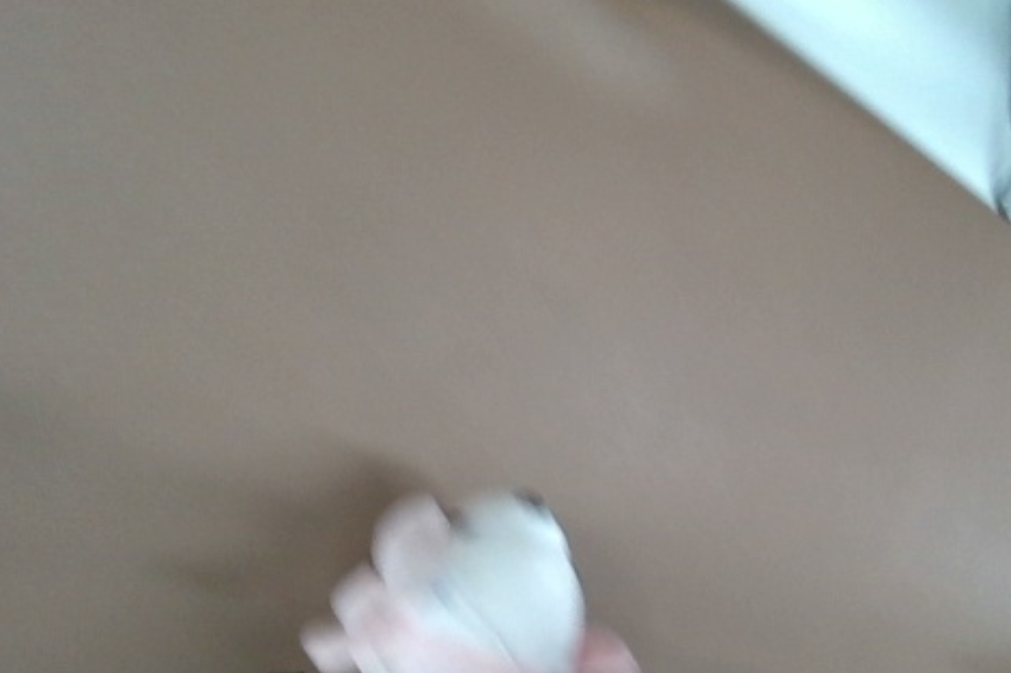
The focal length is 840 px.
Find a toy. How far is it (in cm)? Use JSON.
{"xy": [461, 628], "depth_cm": 37.5}
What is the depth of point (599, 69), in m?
0.546
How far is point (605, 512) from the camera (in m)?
0.586
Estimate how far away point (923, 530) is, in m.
0.723
